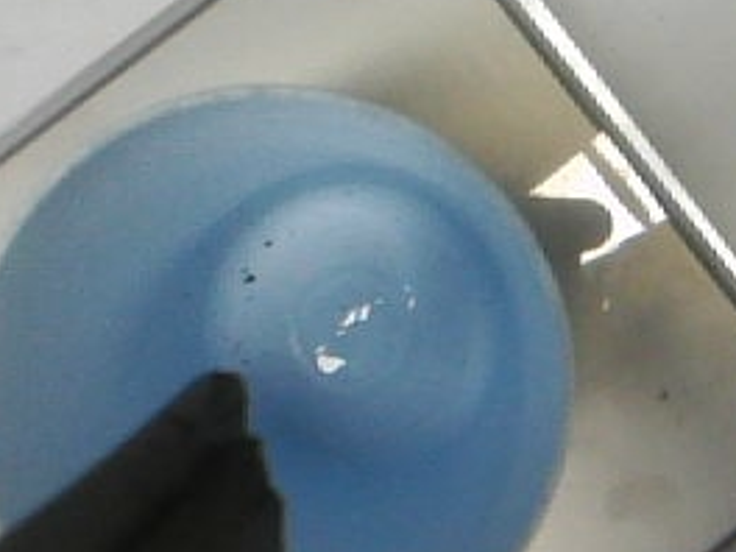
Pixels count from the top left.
<question>How far are the spot at pixel (327, 280) and the spot at pixel (291, 282) from each other in mm?</question>
<answer>6</answer>
<question>I want to know how far the spot at pixel (327, 280) is from the camera. Use mm.</question>
<answer>247</answer>
<question>How long would a straight line from the spot at pixel (1, 402) to the spot at pixel (536, 232) be in mm?</question>
<answer>107</answer>
